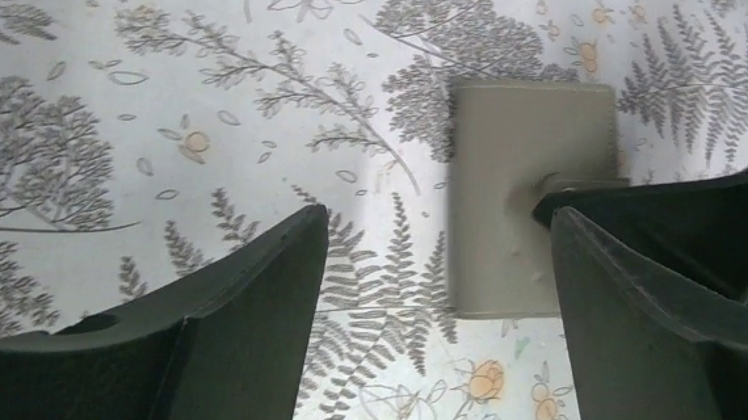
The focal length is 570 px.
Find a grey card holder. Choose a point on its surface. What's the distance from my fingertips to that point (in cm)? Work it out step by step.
Where the fingertips would meet: pixel (440, 217), depth ≈ 14.9 cm
Grey card holder: pixel (533, 126), depth ≈ 24.9 cm
Forward = object depth - fingertip depth = 24.9 - 14.9 = 10.0 cm
Right of the fingertips ≈ 3.9 cm
Down from the fingertips ≈ -2.7 cm
Total distance = sqrt(forward^2 + right^2 + down^2) = sqrt(10.0^2 + 3.9^2 + (-2.7)^2) = 11.1 cm
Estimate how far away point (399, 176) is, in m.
0.243
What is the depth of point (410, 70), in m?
0.251
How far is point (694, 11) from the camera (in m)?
0.356
